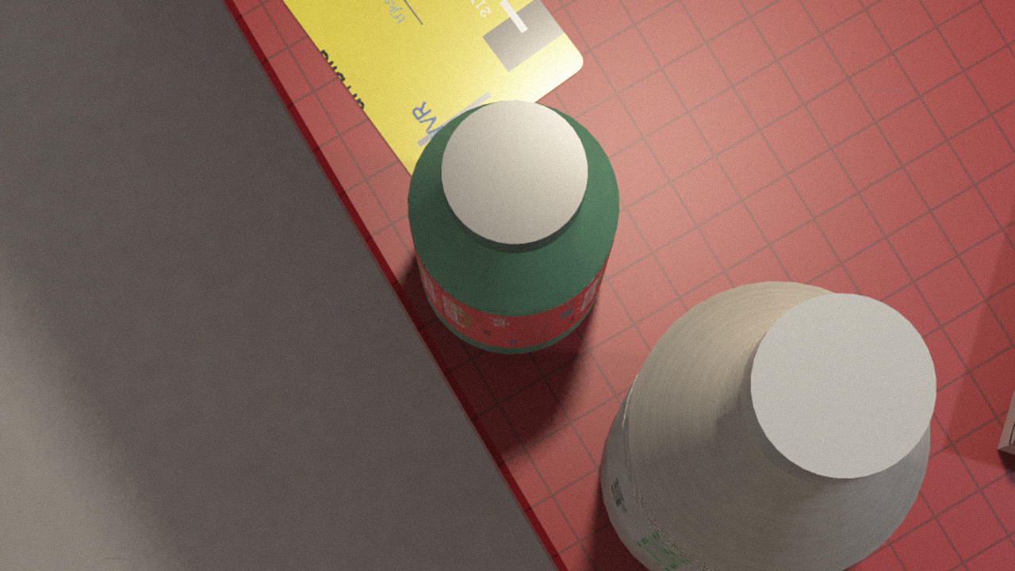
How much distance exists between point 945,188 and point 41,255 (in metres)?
0.72

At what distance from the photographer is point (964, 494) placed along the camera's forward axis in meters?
0.63

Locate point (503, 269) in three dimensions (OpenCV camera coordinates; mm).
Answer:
(-1, -3, 531)

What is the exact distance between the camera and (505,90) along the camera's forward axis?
2.109ft

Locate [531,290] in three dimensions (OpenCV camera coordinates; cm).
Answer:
(0.5, 0.1, 53.9)

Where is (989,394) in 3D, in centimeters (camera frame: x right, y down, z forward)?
(12.3, 2.8, 63.3)

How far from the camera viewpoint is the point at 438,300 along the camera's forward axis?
0.59 m

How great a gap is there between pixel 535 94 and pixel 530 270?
12.0 centimetres

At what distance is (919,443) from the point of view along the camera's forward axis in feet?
1.58

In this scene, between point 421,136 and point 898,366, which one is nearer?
point 898,366

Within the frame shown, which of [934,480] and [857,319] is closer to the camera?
[857,319]

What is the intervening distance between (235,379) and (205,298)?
0.146ft

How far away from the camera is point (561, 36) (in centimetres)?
64.5

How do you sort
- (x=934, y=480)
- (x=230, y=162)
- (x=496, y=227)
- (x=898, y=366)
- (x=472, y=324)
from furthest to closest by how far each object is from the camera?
(x=230, y=162)
(x=934, y=480)
(x=472, y=324)
(x=496, y=227)
(x=898, y=366)

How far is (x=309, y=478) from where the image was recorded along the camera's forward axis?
1.26 meters

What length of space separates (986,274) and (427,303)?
0.14 metres

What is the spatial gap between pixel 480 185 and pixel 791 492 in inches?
4.13

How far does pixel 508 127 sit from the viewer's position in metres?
0.51

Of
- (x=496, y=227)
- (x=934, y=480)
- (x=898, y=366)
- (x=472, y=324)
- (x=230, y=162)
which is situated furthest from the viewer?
(x=230, y=162)

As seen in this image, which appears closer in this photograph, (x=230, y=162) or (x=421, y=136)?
(x=421, y=136)

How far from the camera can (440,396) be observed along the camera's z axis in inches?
49.82

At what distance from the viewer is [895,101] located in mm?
643

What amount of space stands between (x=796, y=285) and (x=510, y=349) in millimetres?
142
